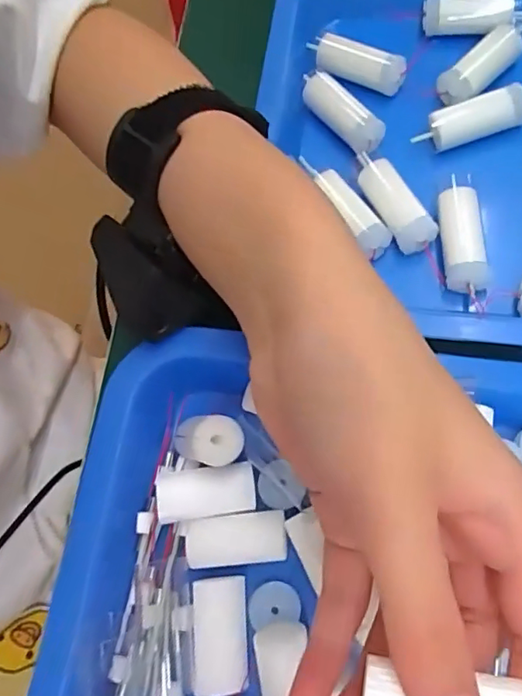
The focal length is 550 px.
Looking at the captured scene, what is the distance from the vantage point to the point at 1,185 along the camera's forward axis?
0.859 meters

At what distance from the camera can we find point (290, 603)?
0.236m

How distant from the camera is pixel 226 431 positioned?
0.227 metres

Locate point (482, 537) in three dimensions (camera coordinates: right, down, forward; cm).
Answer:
(6.2, 5.1, 14.6)

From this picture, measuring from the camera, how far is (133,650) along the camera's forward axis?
0.242 m

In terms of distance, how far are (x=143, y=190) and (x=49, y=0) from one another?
0.346 ft

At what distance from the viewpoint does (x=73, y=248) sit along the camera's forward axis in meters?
0.881

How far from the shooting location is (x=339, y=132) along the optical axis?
0.283 m

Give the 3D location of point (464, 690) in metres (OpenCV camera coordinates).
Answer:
(0.047, 0.075, 0.121)

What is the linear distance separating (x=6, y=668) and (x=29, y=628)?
0.026m

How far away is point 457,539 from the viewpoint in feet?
0.494

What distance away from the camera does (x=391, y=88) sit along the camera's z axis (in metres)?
0.291

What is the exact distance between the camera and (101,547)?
256 millimetres

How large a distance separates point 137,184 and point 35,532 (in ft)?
0.999

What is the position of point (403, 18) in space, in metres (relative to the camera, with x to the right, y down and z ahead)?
(0.086, -0.194, 0.302)

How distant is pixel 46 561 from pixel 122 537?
0.210 meters

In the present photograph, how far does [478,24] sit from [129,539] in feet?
1.040
